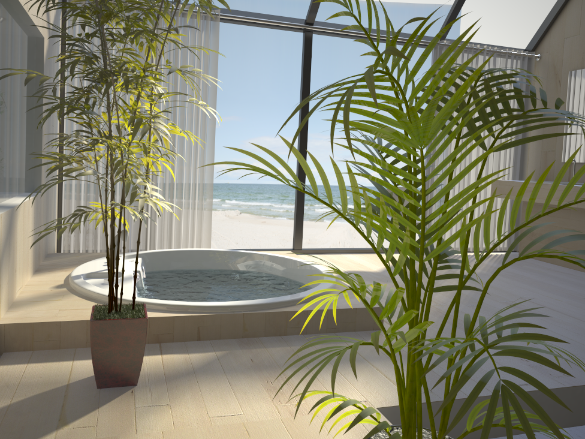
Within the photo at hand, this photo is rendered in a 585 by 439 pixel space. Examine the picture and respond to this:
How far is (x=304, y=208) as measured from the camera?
611 inches

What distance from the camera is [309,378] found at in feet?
7.15

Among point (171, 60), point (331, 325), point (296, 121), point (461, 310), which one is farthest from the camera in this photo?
point (296, 121)

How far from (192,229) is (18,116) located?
1.96 m

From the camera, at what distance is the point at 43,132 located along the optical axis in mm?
3367

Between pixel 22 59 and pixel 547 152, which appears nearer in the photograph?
pixel 22 59

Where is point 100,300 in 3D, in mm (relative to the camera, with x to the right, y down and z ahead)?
(-957, 405, 2681)

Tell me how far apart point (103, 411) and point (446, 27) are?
1637 millimetres

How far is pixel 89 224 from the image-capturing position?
14.1ft

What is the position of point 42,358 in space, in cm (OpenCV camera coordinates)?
(-104, 58, 225)

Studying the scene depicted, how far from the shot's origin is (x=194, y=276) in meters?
3.77

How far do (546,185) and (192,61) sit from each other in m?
3.25

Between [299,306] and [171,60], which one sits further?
[171,60]

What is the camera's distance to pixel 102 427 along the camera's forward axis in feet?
5.64

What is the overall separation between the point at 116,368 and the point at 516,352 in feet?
5.03

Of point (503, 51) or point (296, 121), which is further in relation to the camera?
point (296, 121)

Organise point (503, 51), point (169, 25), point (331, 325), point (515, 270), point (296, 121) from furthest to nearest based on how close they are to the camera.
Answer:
point (296, 121) → point (503, 51) → point (515, 270) → point (331, 325) → point (169, 25)

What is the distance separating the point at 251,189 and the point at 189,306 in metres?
12.7

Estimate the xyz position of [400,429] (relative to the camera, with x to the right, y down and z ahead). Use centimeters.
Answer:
(26, 51, 132)

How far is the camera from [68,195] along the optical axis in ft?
13.8

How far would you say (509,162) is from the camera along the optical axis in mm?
5447

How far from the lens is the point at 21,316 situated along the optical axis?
239cm

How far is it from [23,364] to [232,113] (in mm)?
13178
